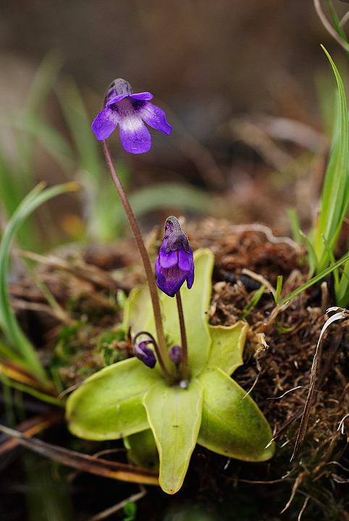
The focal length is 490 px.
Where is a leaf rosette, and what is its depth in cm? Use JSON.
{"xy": [175, 405], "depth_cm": 12.3}
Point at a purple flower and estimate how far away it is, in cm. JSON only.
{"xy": [174, 260], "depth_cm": 10.6}
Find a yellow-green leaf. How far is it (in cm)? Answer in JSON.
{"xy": [174, 428], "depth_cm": 11.8}
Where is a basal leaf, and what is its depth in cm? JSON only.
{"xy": [170, 313], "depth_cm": 14.1}
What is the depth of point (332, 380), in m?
0.130
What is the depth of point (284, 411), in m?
0.127
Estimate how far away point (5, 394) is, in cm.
16.8
